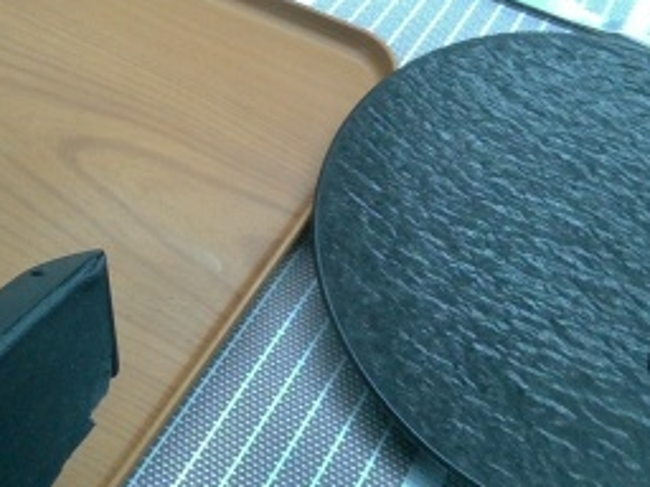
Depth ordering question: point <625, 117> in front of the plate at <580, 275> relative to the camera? nope
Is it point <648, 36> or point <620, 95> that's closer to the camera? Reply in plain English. Of point <648, 36> and point <620, 95>, nearest the camera position is point <620, 95>.
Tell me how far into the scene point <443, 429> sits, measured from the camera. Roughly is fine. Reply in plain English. The distance between the lens and point <443, 429> is 17 cm.
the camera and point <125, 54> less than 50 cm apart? yep
